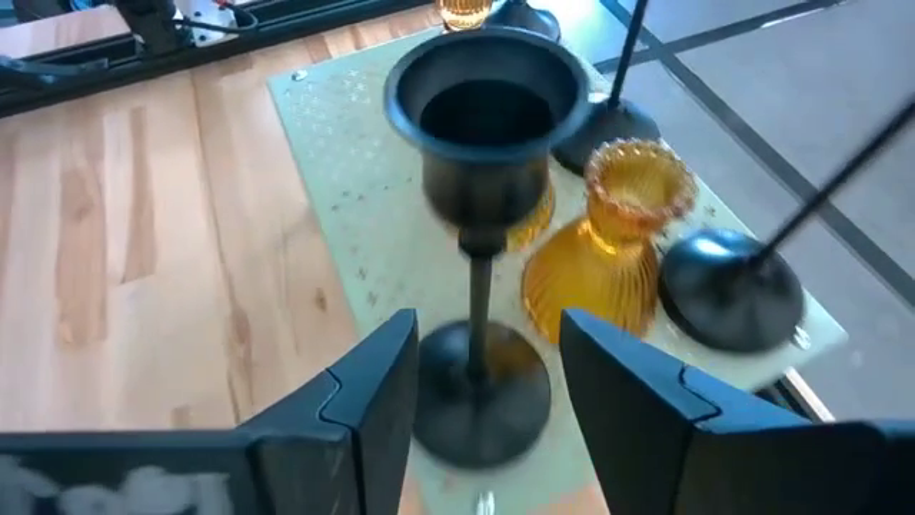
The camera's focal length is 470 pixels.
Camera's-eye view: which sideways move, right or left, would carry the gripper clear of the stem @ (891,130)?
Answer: Left.
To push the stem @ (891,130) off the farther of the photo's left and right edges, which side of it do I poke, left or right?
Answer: Right.
